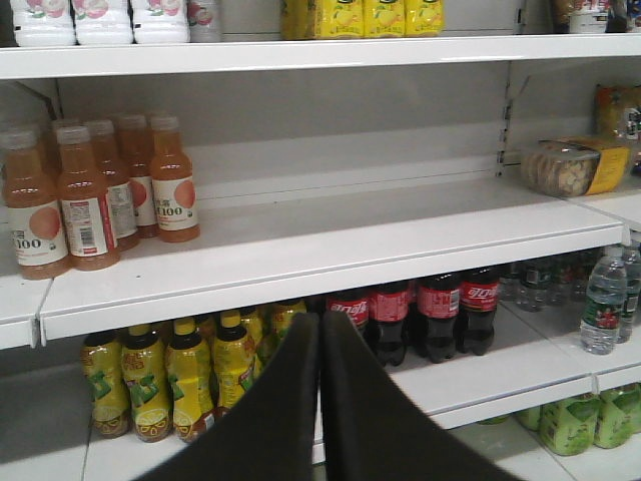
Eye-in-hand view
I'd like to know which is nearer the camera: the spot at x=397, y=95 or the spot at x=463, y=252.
The spot at x=463, y=252.
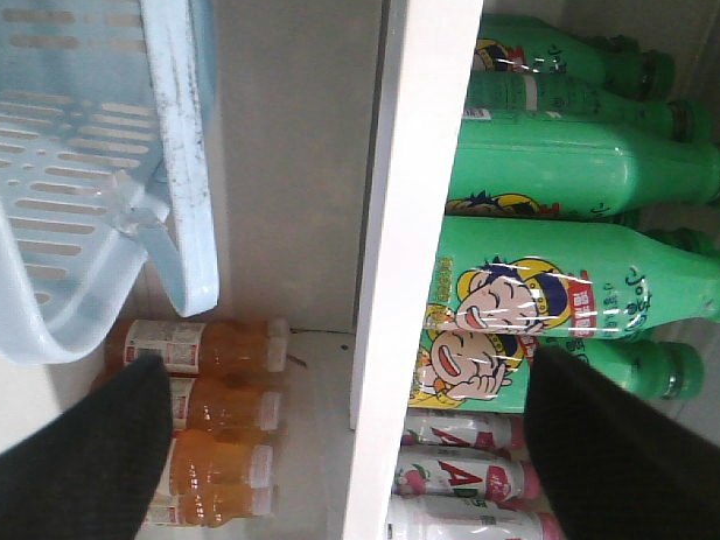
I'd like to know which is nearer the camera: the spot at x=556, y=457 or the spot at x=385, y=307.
The spot at x=556, y=457.
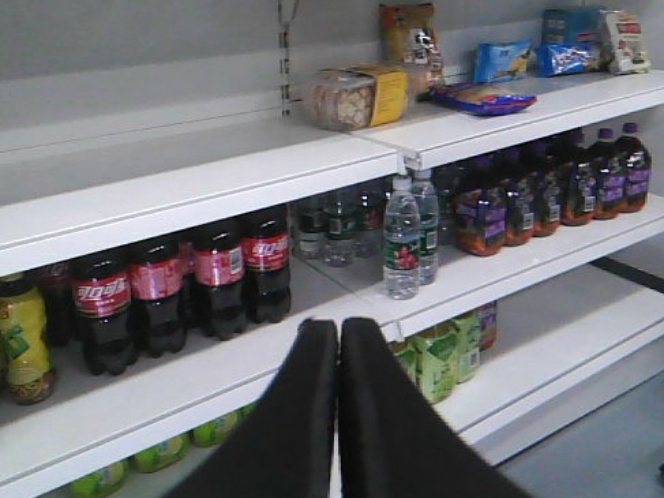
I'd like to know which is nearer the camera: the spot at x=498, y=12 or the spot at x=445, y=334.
The spot at x=445, y=334.
